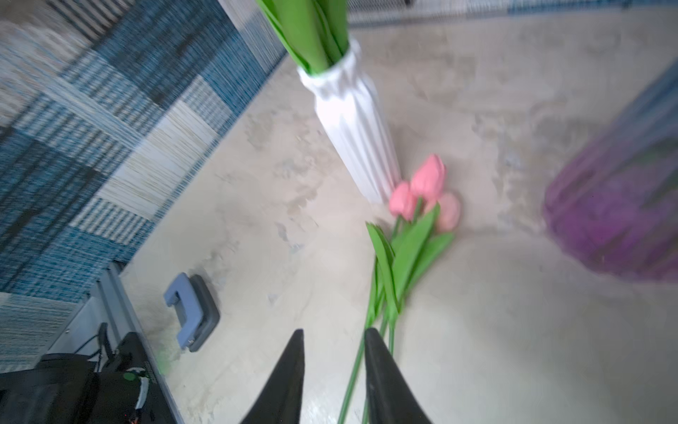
In the gripper's frame, the white vase sits relative to its pointing line, up or down, at 0.066 meters up.
Straight-line range from the fingertips to the pink tulip at (403, 200): 0.214 meters.
Depth-wise, along the approach, the white vase lies in front of the fingers by 0.157 meters.
